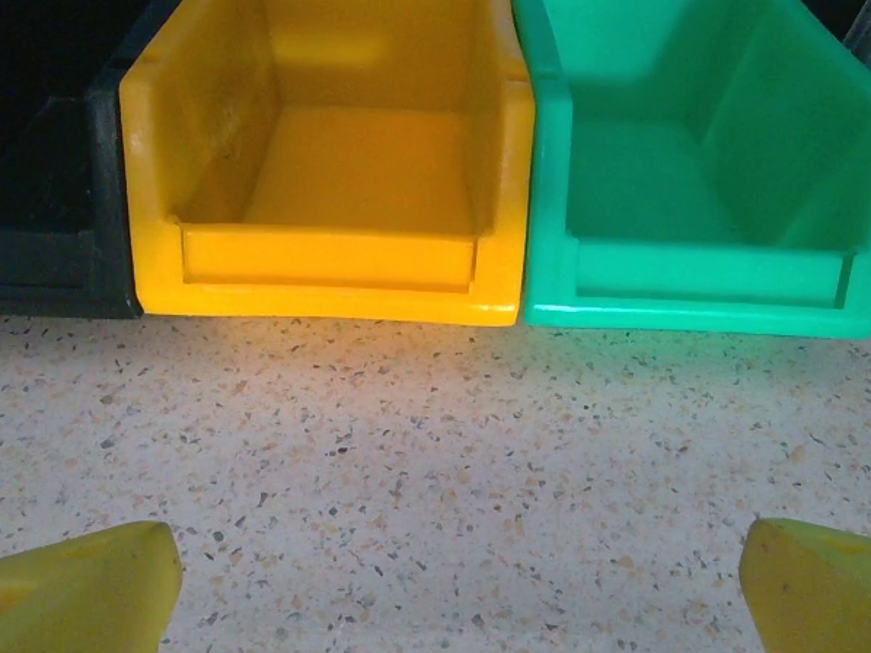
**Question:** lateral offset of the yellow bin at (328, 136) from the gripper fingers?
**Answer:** 0.064 metres left

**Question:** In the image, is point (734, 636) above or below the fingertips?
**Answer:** below

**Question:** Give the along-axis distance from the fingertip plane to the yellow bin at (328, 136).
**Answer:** 0.236 metres

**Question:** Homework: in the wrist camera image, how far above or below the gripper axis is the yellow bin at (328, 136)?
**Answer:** 0.037 metres up

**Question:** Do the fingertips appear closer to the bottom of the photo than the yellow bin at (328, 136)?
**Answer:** yes

